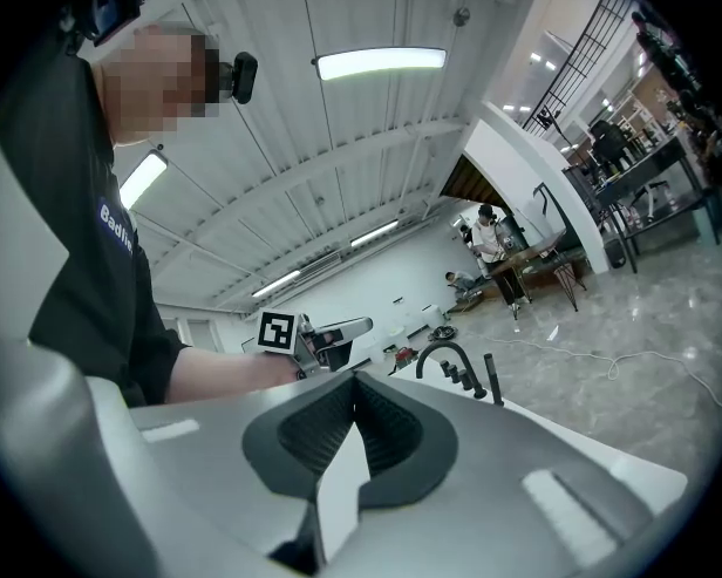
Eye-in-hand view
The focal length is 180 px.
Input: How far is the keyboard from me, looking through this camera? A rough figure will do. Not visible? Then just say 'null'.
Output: null
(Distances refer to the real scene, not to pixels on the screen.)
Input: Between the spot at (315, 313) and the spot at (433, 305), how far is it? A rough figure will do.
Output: Approximately 3.0 m.
